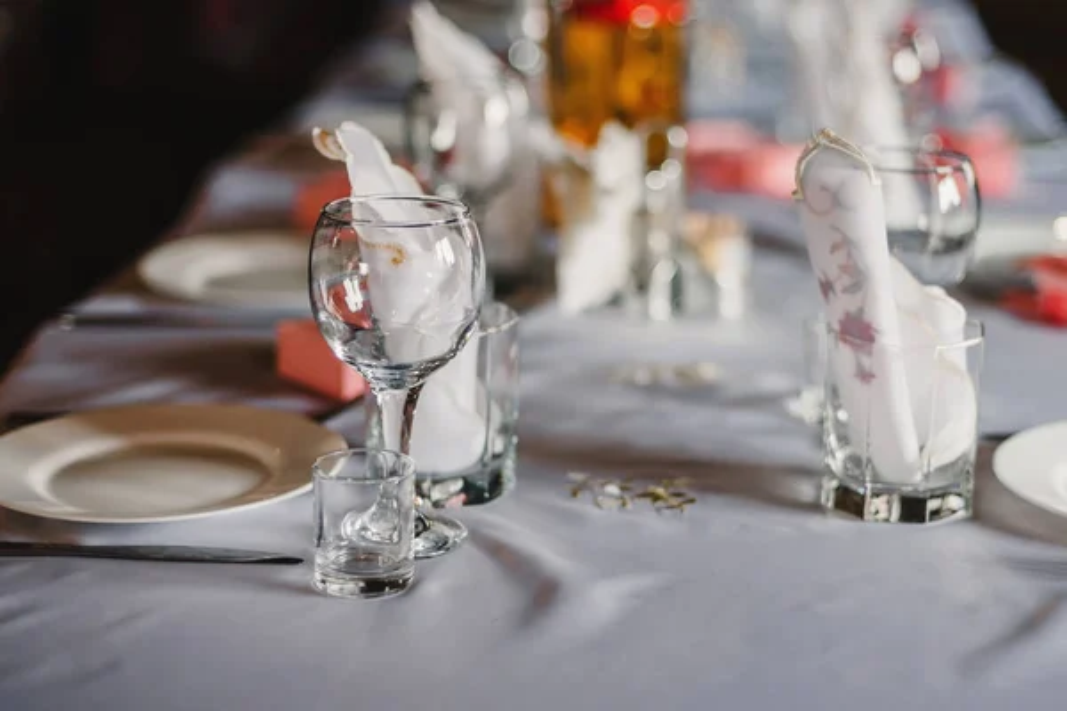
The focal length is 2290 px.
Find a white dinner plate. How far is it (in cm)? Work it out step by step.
Pixel: (232, 269)
Opposite edges: (137, 267), (306, 272)
Apparent size = sqrt((306 - 137)^2 + (272 - 267)^2) = 169 px
Physical size ≈ 12.8 cm
Distance from the camera = focal length * physical size / apparent size = 2290 * 12.8 / 169 = 173.4 cm
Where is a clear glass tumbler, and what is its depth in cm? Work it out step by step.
Pixel: (900, 427)
Opposite edges: (890, 521), (911, 343)
Apparent size = sqrt((911 - 890)^2 + (521 - 343)^2) = 179 px
Physical size ≈ 9.2 cm
Distance from the camera = focal length * physical size / apparent size = 2290 * 9.2 / 179 = 117.7 cm
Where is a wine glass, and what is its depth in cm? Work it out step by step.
Pixel: (399, 310)
Opposite edges: (388, 196), (420, 555)
Apparent size = sqrt((420 - 388)^2 + (555 - 196)^2) = 360 px
Physical size ≈ 17.4 cm
Distance from the camera = focal length * physical size / apparent size = 2290 * 17.4 / 360 = 110.7 cm
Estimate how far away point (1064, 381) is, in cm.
144.8
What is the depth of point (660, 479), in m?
1.26
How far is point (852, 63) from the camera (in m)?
1.82
